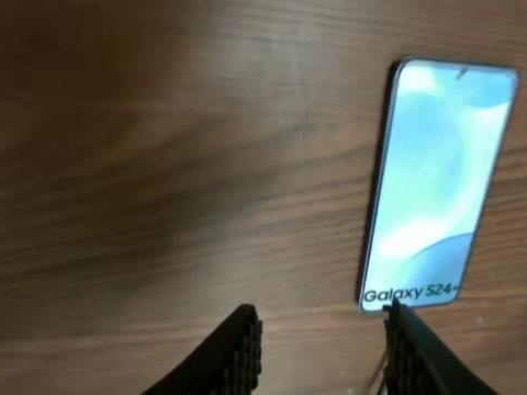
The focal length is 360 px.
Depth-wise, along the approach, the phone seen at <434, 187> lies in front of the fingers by 12.3 centimetres.
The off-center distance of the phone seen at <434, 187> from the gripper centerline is 7.2 centimetres right.
